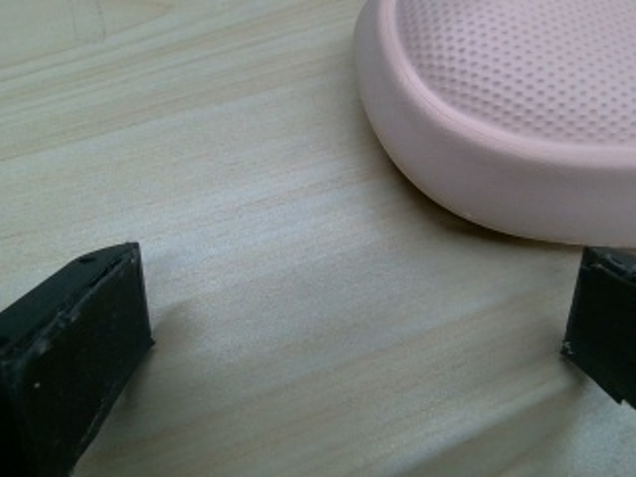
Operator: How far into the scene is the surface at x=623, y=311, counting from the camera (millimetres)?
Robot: 77 mm.
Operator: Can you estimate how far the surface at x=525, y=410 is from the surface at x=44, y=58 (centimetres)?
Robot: 19.9 cm.
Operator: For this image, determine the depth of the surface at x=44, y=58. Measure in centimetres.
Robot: 16.1 cm.
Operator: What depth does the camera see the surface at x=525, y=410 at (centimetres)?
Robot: 11.1 cm.
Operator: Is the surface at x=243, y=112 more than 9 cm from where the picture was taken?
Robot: Yes.
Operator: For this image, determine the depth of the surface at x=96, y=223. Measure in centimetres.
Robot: 13.3 cm.
